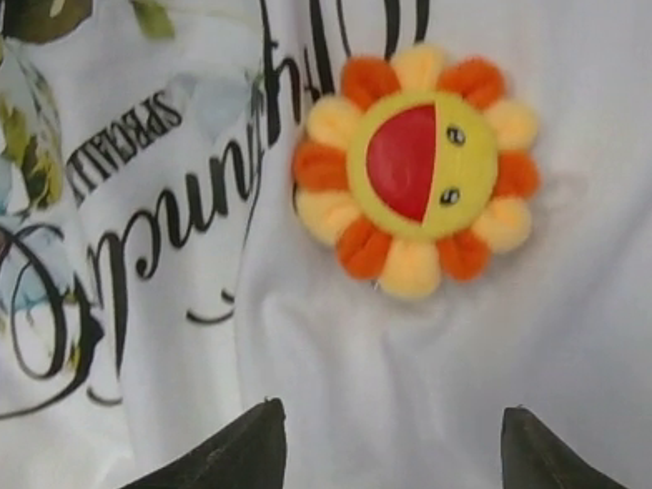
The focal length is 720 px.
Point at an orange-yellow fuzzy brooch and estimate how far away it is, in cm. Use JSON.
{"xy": [416, 177], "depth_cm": 19.1}
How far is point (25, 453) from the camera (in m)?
0.220
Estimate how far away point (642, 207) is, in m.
0.209
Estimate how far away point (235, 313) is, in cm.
21.6
